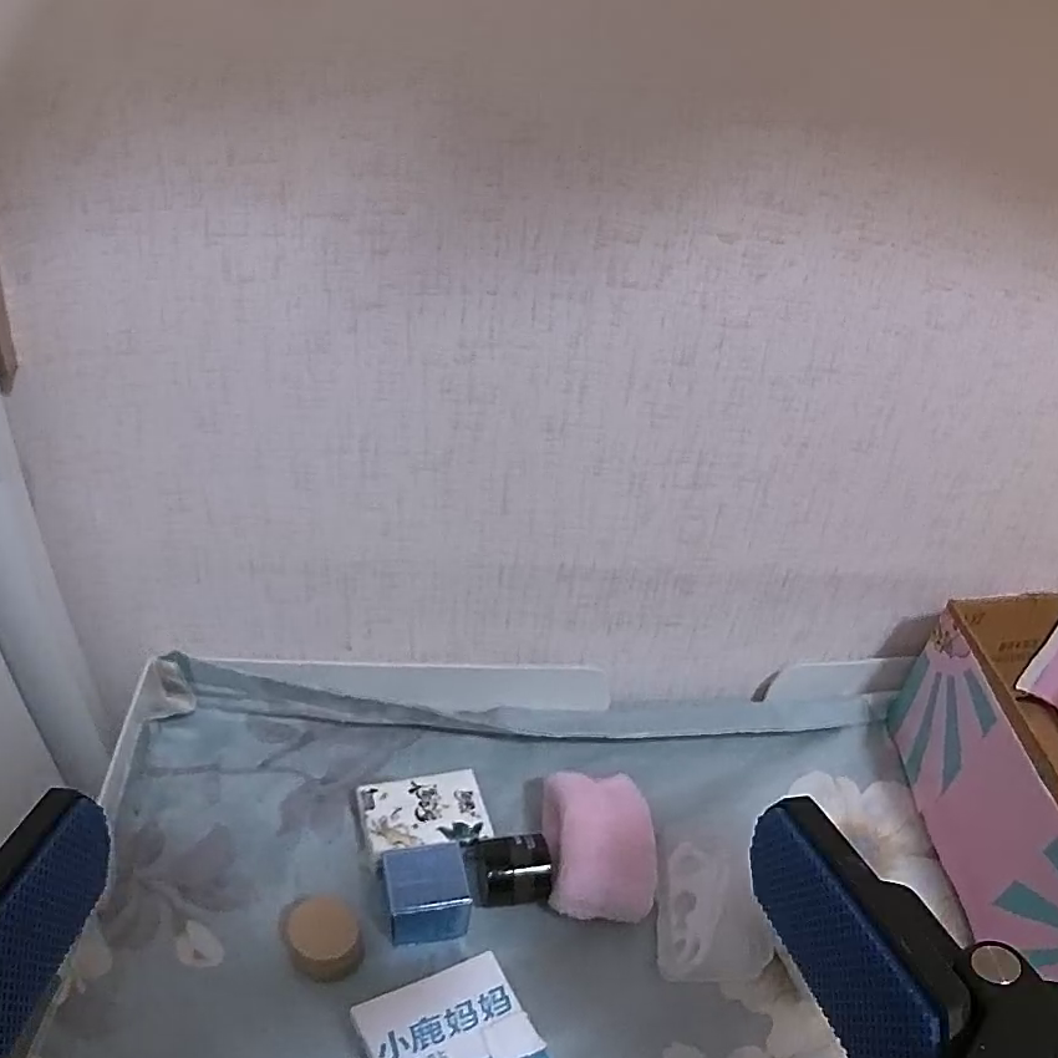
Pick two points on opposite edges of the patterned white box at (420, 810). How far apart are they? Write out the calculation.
True size: about 6.7 cm
Edges: (359, 827), (480, 795)
Size in the image = sqrt((480 - 359)^2 + (827 - 795)^2) = 125 px
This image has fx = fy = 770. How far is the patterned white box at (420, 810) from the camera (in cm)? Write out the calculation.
Depth = focal length * true size / size in the image = 770 * 6.7 / 125 = 41.3 cm
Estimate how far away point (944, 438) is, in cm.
37.2
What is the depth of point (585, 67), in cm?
26.3
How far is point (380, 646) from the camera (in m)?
0.45
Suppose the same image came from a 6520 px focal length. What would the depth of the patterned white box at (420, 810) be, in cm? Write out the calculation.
Depth = focal length * true size / size in the image = 6520 * 6.7 / 125 = 349.5 cm
